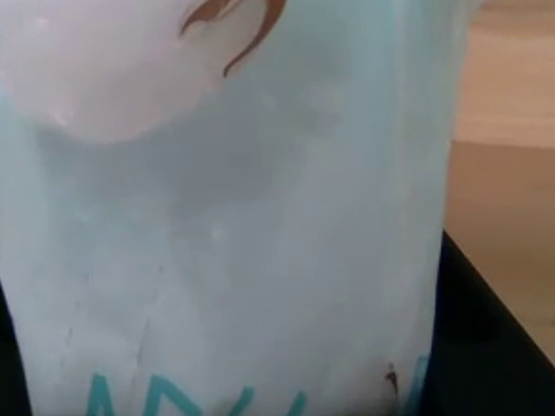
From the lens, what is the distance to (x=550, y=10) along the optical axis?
393mm

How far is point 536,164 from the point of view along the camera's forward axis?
426 millimetres

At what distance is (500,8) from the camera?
0.399 meters

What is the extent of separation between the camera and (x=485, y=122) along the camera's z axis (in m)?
0.441
